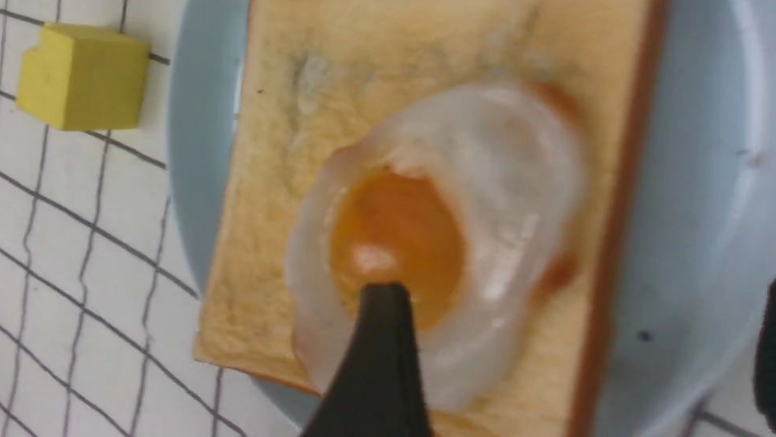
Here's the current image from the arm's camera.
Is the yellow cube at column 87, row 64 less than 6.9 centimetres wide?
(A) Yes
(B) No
A

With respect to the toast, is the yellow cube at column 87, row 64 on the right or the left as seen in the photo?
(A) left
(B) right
A

